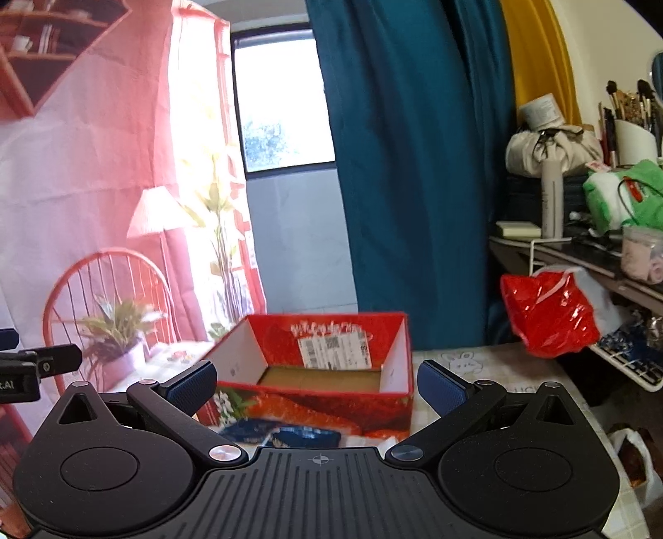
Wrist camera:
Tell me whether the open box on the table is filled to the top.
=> No, it isn't.
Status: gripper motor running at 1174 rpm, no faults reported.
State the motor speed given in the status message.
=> 1174 rpm
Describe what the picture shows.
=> A dark gripper faces an open red box on a table, with a pink printed backdrop on the left, a window and teal curtain behind, and a cluttered shelf on the right.
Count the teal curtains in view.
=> There is one teal curtain.
